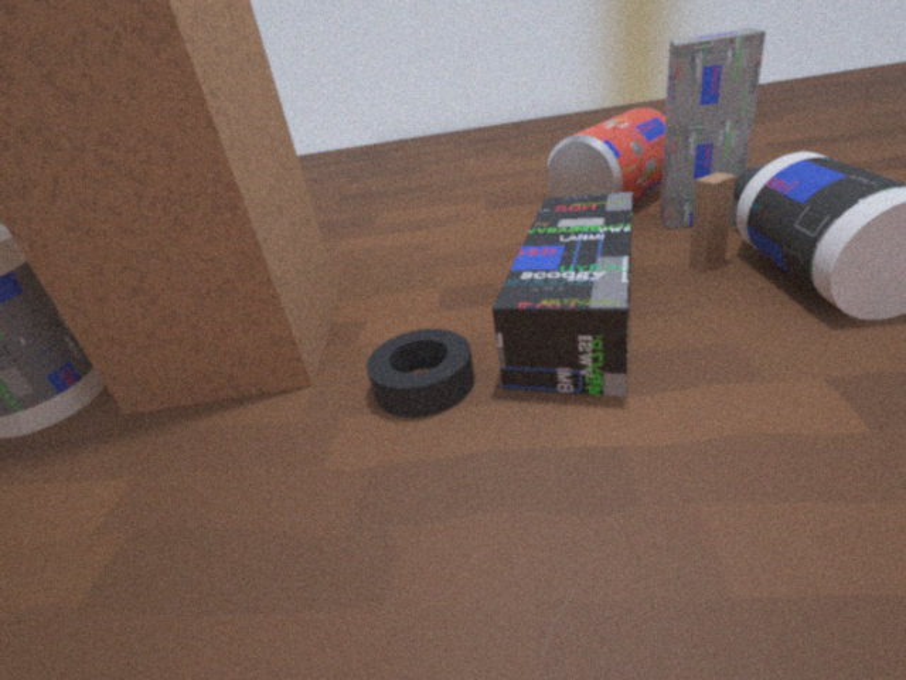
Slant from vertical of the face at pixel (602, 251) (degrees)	90
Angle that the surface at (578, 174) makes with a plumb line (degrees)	0
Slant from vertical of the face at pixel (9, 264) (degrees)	0
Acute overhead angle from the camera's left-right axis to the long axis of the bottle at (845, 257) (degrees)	90
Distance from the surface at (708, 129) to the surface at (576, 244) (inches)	7
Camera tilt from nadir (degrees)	59
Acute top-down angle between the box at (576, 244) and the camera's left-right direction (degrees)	73
